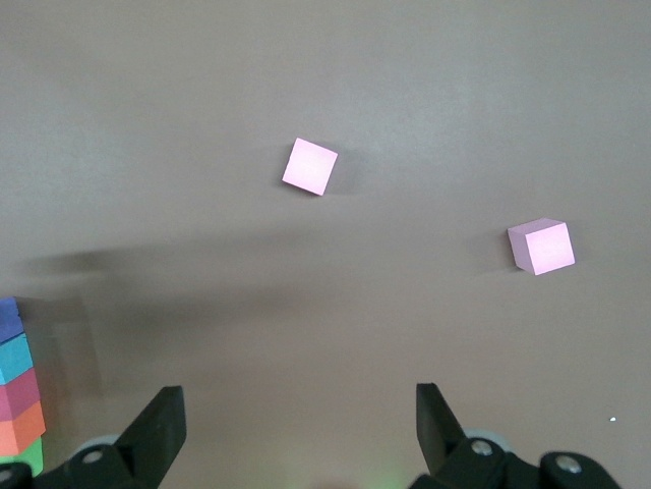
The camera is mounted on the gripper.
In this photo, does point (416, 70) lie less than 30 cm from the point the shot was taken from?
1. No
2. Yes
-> 1.
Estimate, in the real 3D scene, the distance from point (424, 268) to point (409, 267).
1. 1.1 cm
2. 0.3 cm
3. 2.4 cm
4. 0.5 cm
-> 3.
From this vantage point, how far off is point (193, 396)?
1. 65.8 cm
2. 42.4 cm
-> 1.
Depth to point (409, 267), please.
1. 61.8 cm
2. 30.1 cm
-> 1.
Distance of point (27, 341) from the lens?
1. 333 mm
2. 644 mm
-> 2.
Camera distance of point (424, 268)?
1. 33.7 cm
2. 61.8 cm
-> 2.
